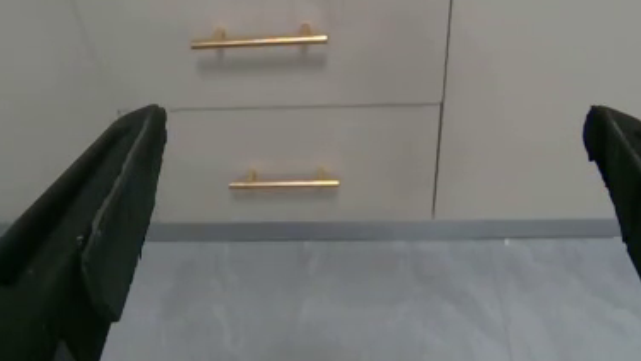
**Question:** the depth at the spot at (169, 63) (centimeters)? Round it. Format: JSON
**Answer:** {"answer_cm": 70}

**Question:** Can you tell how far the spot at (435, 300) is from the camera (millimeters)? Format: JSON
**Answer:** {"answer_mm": 844}

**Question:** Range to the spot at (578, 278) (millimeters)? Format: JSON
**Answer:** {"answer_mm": 839}

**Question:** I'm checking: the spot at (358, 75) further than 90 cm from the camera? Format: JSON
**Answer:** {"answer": false}

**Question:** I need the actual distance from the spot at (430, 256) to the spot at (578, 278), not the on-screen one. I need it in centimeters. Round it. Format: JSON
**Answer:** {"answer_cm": 22}

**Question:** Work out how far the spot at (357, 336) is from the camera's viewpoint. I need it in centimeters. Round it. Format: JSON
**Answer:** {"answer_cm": 83}

